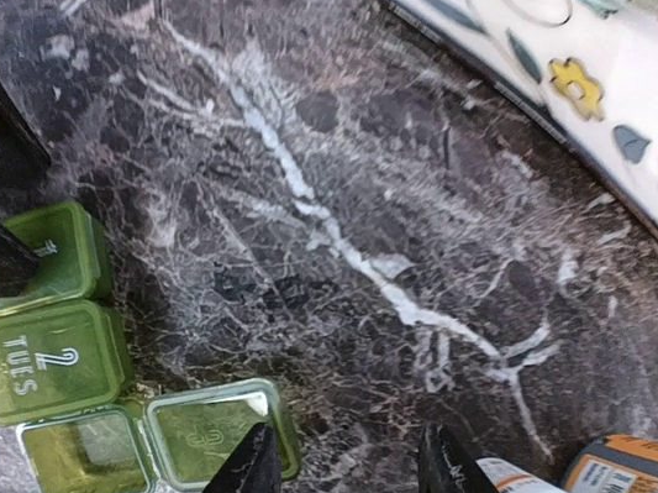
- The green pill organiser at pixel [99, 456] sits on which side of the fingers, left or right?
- left
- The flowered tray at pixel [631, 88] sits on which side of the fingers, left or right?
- right
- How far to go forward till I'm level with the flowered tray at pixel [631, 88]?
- 12.5 centimeters
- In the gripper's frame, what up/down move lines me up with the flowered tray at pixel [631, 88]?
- up: 7.6 centimeters
